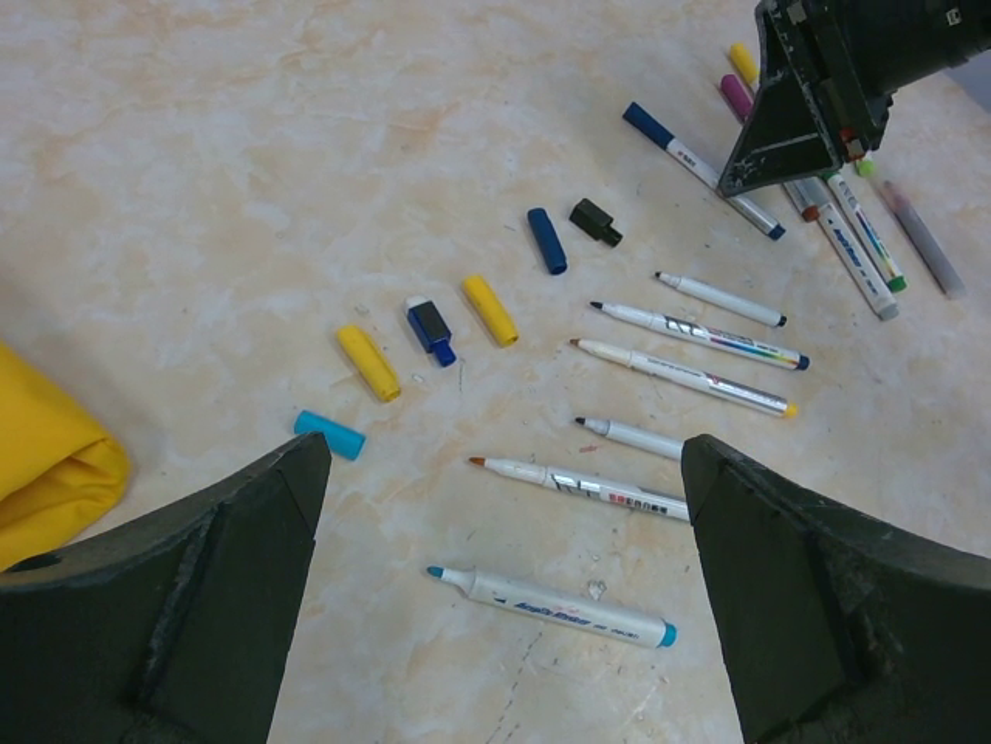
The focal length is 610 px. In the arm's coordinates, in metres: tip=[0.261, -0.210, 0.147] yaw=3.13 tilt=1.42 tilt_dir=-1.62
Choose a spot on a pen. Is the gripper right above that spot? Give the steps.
Pen: pixel (700, 380)
Going straight down, the gripper lands at: (446, 571)
Gap right in the image ≈ 0.133 m
Gap up in the image ≈ 0.108 m
Image right, in the arm's axes = (cos(yaw), sin(yaw)) = (cos(3.13), sin(3.13)) = (-1.000, 0.012)
Image up, in the arm's axes = (-sin(yaw), cos(yaw)) = (-0.012, -1.000)
Move = gap right × image right + gap up × image up = 0.133 × (-1.000, 0.012) + 0.108 × (-0.012, -1.000) = (-0.134, -0.106) m
Target = tip + move = (0.261, -0.210) + (-0.134, -0.106) = (0.127, -0.316) m
Distance to move = √((-0.134)² + (-0.106)²) = 0.171 m
Lined up (within 0.02 m)? 0.171 ≥ 0.02, so no
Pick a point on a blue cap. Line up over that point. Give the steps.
Blue cap: pixel (346, 440)
Going straight down, the gripper lands at: (446, 571)
Gap right in the image ≈ -0.049 m
Gap up in the image ≈ 0.052 m
Image right, in the arm's axes = (cos(yaw), sin(yaw)) = (cos(3.13), sin(3.13)) = (-1.000, 0.012)
Image up, in the arm's axes = (-sin(yaw), cos(yaw)) = (-0.012, -1.000)
Move = gap right × image right + gap up × image up = -0.049 × (-1.000, 0.012) + 0.052 × (-0.012, -1.000) = (0.048, -0.053) m
Target = tip + move = (0.261, -0.210) + (0.048, -0.053) = (0.309, -0.263) m
Distance to move = √(0.048² + (-0.053)²) = 0.072 m
Lined up to begin with (within 0.02 m)? 0.072 ≥ 0.02, so no
